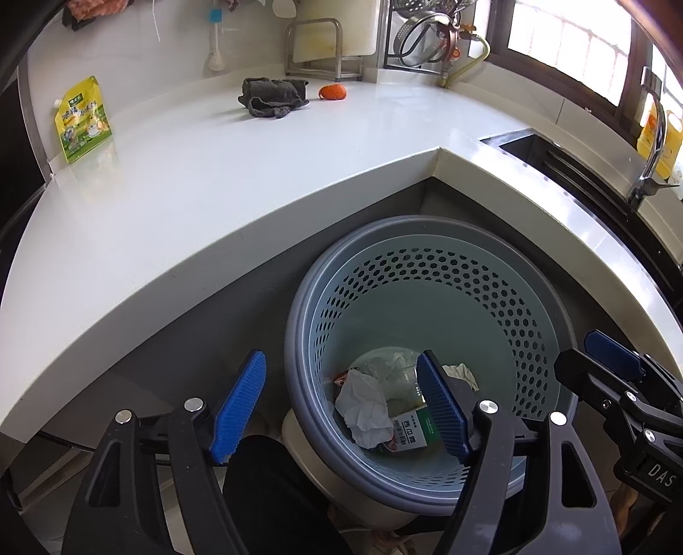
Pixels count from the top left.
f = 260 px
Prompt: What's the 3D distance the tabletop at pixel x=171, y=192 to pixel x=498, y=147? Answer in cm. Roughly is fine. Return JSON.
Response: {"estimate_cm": 37}

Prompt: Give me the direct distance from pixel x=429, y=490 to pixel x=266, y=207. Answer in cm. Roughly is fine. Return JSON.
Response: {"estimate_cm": 20}

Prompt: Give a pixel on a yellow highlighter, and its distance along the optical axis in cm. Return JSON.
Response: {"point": null, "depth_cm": null}

